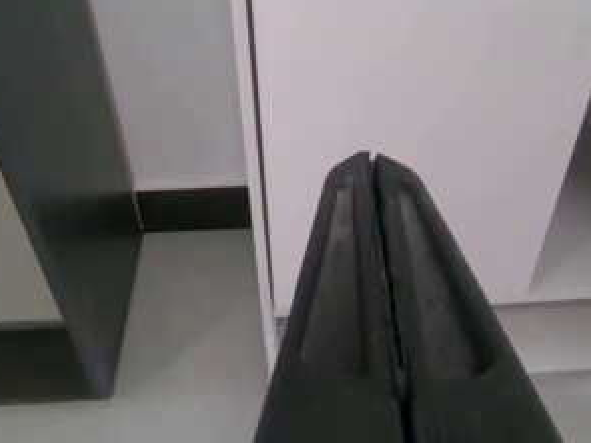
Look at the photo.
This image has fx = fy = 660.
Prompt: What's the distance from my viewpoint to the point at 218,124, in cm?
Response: 86.7

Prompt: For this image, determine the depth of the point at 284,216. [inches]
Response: 22.6

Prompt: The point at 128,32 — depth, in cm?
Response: 77.2

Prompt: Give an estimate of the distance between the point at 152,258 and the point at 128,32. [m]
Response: 0.311

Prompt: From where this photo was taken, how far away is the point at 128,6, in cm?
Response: 75.0

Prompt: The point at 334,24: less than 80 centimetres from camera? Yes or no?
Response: yes

